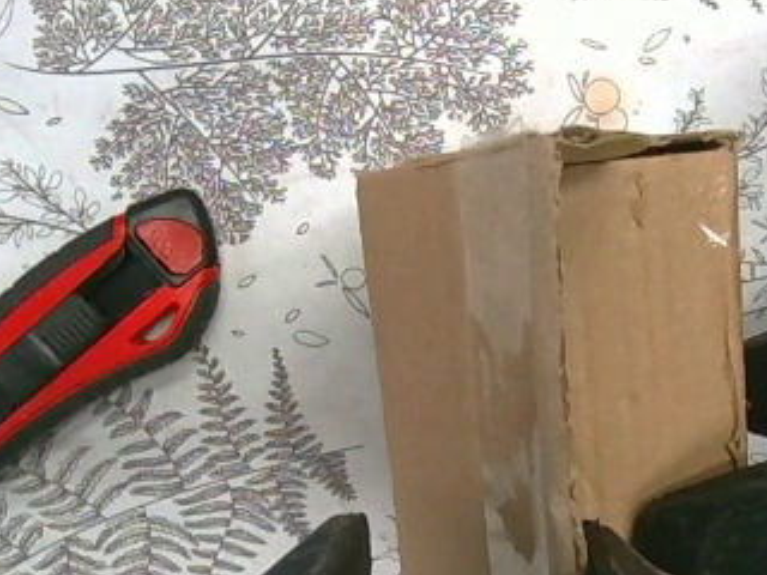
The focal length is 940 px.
the box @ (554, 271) approach depth from the gripper tips	2.2 cm
sideways offset of the box from fingertips	right by 1.2 cm
fingertip distance (the red-and-black utility knife)	14.5 cm
